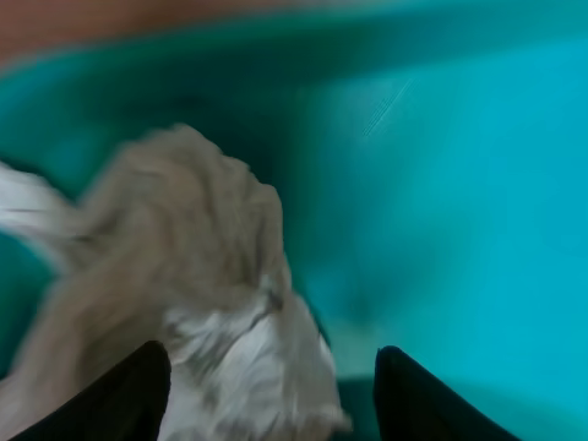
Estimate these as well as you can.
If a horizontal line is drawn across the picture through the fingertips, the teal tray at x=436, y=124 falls above it.
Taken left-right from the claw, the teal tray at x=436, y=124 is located 41 mm to the right.
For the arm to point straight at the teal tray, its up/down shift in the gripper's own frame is 51 mm up.
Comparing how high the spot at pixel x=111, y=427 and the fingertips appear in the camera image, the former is lower.
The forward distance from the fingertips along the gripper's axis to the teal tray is 27 mm.
